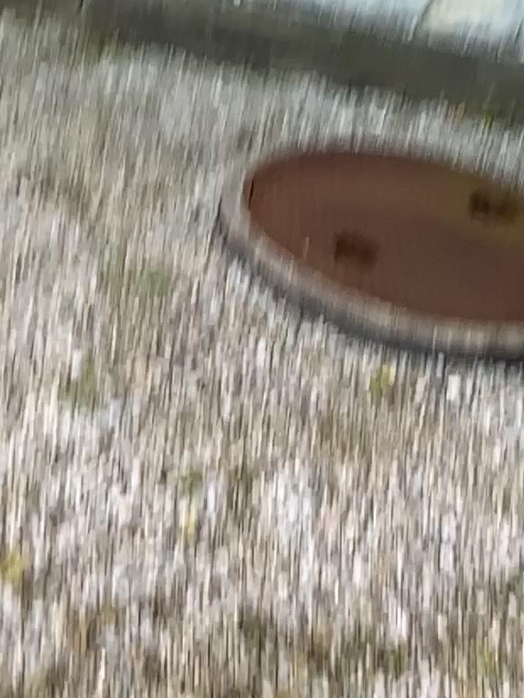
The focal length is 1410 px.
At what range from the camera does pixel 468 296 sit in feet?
10.1

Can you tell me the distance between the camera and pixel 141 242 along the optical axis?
317cm

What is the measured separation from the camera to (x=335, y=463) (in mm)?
2594

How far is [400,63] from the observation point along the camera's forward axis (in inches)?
177

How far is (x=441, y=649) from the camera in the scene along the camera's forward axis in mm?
2224

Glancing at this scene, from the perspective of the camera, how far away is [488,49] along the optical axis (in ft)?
15.4

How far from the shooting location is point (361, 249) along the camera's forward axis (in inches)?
126

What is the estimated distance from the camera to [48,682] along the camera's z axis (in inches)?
80.8

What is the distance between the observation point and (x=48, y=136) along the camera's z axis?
3.59 metres
